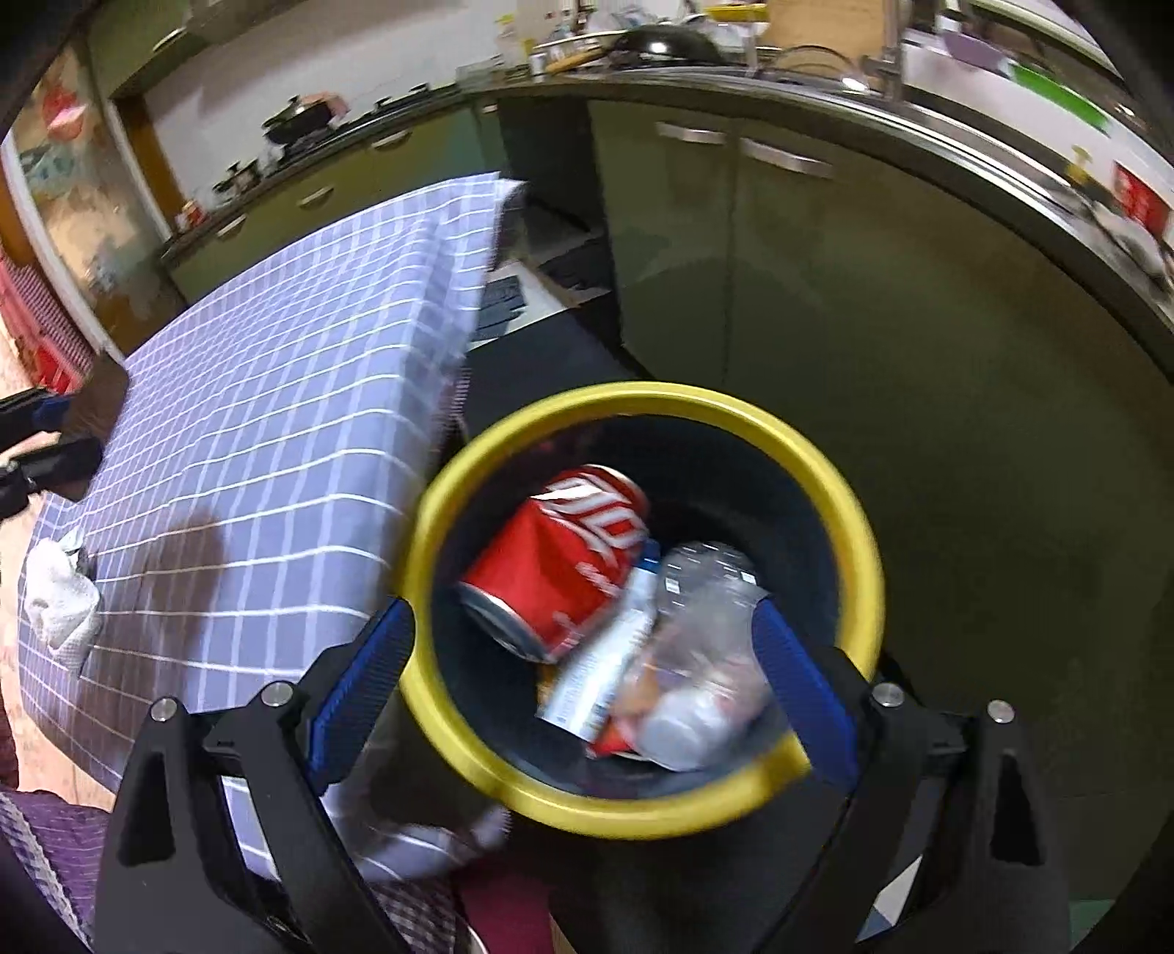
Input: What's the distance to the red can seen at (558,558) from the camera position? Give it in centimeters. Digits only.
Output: 23.9
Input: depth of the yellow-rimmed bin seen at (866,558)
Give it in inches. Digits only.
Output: 7.0
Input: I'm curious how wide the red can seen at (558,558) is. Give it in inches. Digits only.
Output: 3.0
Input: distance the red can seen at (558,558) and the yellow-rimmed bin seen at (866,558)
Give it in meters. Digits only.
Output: 0.157
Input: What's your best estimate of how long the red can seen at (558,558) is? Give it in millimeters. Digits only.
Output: 124
